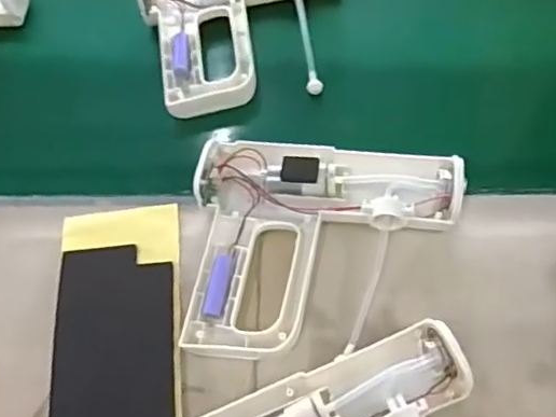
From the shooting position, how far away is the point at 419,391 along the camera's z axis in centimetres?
42.8

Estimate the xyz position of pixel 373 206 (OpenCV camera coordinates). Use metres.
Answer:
(0.078, 0.000, 0.490)

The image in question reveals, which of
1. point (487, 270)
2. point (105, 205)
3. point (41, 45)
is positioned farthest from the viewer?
point (41, 45)

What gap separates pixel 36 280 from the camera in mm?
509

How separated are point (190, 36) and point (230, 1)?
5.6 centimetres

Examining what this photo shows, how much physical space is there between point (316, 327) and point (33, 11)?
0.484m

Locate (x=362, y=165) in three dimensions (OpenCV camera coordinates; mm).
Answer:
(74, -36, 527)

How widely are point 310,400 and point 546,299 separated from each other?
0.206 metres

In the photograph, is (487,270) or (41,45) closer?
(487,270)

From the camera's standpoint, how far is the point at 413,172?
519mm

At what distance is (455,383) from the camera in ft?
1.383

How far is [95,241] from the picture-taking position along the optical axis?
527 millimetres

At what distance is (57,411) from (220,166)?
229mm

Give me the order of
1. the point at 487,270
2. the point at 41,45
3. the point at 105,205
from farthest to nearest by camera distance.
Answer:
the point at 41,45
the point at 105,205
the point at 487,270

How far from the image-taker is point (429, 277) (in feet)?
1.642

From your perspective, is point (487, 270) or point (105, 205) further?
point (105, 205)

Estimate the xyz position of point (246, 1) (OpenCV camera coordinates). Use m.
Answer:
(-0.030, -0.209, 0.644)

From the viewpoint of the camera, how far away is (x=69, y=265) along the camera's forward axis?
516 millimetres

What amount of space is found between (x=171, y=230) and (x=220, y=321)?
3.97 inches

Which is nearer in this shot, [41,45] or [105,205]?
[105,205]

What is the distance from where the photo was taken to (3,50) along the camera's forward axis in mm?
670

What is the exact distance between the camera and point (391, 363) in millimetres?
442

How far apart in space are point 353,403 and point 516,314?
15.2cm
